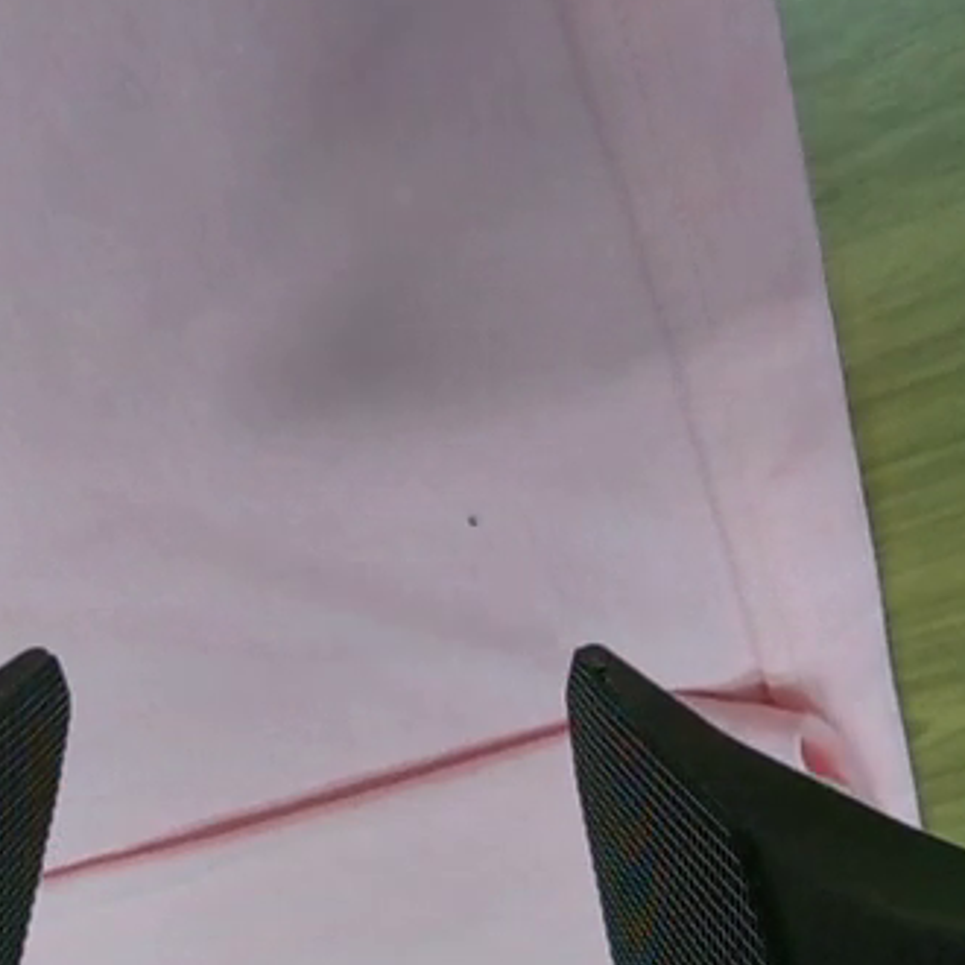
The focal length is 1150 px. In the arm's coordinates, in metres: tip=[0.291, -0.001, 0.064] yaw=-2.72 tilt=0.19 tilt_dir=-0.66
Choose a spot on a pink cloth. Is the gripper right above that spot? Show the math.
Pink cloth: at (226, 258)
Going straight down, the gripper lands at: (345, 437)
Offset right in the image ≈ -0.017 m
Offset up in the image ≈ 0.033 m
Image right, in the arm's axes = (cos(yaw), sin(yaw)) = (cos(-2.72), sin(-2.72)) = (-0.912, -0.409)
Image up, in the arm's axes = (-sin(yaw), cos(yaw)) = (0.409, -0.912)
Move = offset right × image right + offset up × image up = -0.017 × (-0.912, -0.409) + 0.033 × (0.409, -0.912) = (0.029, -0.023) m
New position = tip + move = (0.291, -0.001) + (0.029, -0.023) = (0.320, -0.024) m
Length of the move = √(0.029² + (-0.023)²) = 0.037 m
Lined up (within 0.02 m)? 0.037 ≥ 0.02, so no
